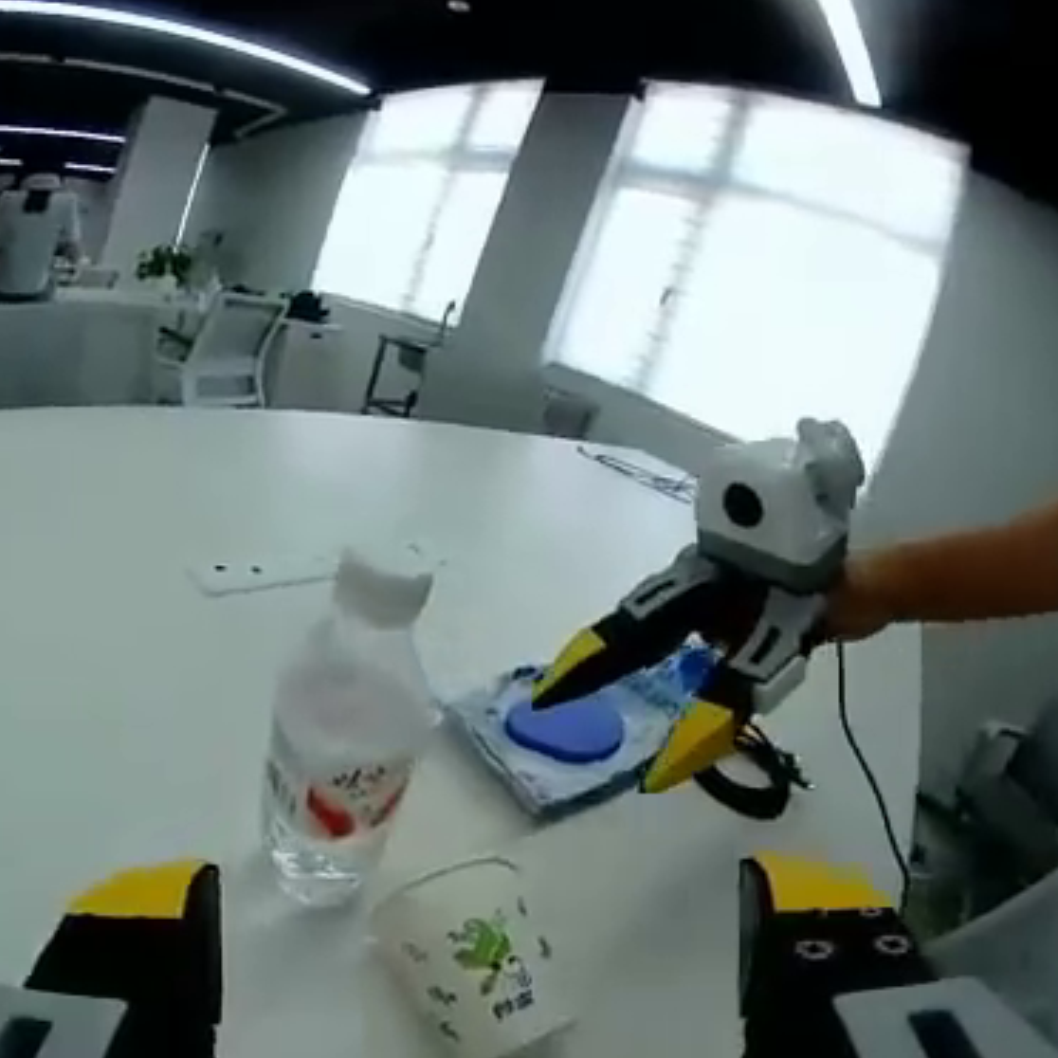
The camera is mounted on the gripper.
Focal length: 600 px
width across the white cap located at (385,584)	0.032 m
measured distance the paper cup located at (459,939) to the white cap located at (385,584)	0.140 m
